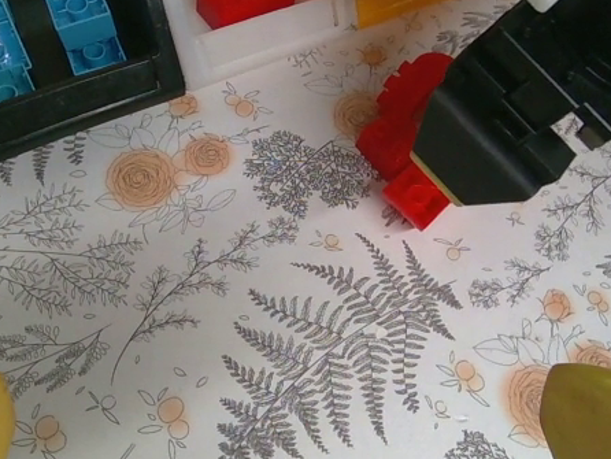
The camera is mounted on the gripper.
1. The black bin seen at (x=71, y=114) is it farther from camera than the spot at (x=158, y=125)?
No
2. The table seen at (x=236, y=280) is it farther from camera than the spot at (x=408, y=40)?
No
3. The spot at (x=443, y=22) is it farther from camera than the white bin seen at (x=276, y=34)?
Yes
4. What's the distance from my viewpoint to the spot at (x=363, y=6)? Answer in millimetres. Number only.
337
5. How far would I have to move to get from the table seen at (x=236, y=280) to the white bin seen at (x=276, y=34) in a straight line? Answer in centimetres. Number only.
15
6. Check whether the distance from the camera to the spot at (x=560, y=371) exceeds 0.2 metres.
No
